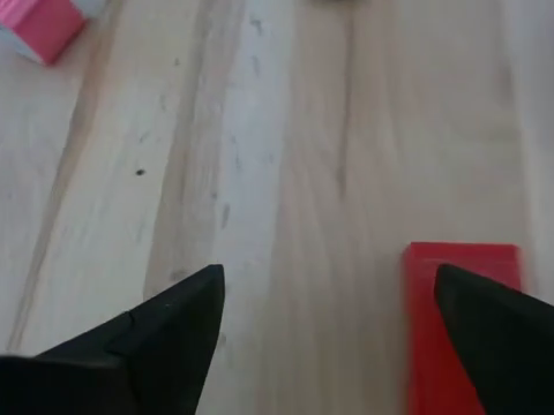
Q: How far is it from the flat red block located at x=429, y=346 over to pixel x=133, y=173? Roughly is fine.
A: about 12 cm
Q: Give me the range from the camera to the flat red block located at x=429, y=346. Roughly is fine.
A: about 11 cm
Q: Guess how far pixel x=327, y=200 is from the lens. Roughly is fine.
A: about 14 cm
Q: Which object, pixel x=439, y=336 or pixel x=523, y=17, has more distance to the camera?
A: pixel x=523, y=17
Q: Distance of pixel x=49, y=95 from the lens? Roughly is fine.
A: about 17 cm
